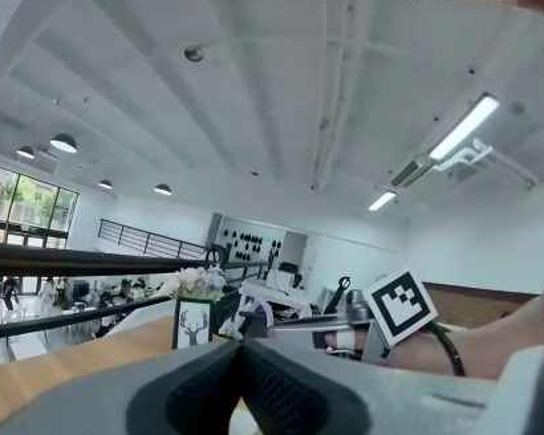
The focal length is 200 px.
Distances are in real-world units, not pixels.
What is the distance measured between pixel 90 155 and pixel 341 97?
23.486 feet

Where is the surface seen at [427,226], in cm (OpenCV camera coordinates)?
(390.9, 11.3, 452.2)

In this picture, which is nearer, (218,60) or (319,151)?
(218,60)

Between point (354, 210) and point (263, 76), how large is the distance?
4.179 meters

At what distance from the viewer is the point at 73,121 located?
11.466ft

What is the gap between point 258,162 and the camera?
18.863ft

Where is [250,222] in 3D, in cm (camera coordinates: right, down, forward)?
(-64.5, 13.1, 594.4)

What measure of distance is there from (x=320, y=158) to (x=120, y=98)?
4544mm

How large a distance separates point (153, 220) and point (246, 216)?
324.8 cm

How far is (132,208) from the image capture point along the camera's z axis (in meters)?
6.150

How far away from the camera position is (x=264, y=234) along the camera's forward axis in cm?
585.9

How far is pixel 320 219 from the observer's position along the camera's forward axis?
5.658 metres

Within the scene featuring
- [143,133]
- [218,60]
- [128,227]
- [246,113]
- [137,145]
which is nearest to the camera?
[218,60]

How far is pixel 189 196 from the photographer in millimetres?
6155

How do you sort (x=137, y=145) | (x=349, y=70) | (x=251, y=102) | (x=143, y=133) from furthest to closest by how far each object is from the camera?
1. (x=137, y=145)
2. (x=143, y=133)
3. (x=251, y=102)
4. (x=349, y=70)

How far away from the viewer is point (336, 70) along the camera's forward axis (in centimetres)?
219.0

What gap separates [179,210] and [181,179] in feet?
3.455

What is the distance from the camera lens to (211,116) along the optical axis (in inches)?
158.93

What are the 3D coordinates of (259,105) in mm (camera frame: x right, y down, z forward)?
(-177, -1979, 3370)

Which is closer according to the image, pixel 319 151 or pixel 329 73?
pixel 329 73

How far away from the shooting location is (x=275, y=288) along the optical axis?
256.7cm

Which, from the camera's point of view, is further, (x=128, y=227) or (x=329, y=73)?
(x=128, y=227)

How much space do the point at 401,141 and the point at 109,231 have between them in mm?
8654
